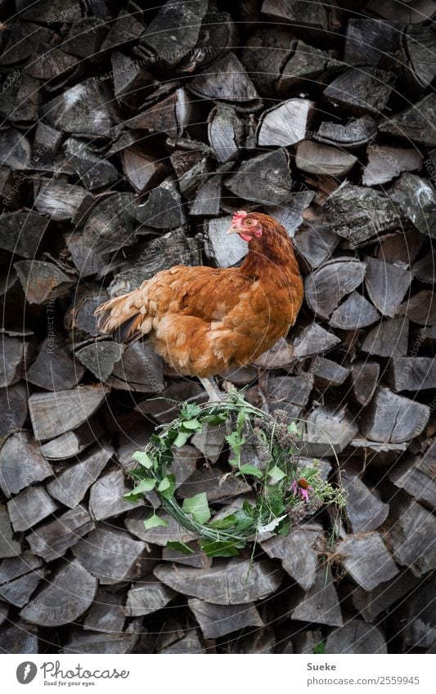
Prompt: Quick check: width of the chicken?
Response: 0.19 metres.

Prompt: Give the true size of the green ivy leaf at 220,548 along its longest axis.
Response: 0.07 metres.

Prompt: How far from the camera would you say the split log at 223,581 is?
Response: 1.99 metres.

